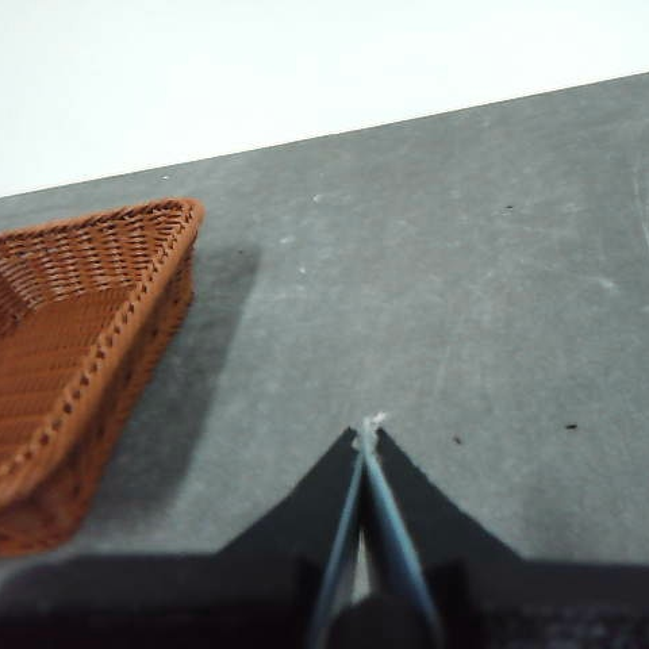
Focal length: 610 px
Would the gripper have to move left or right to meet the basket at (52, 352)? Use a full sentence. To bring the tool in line with the basket at (52, 352), nudge it left.
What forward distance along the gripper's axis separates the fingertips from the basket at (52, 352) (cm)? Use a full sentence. In the gripper's forward direction, the gap from the tips to the basket at (52, 352) measures 26.8 cm.
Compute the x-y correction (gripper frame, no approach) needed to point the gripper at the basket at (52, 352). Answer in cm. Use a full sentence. It's 21.8 cm to the left and 9.8 cm down in the gripper's frame.
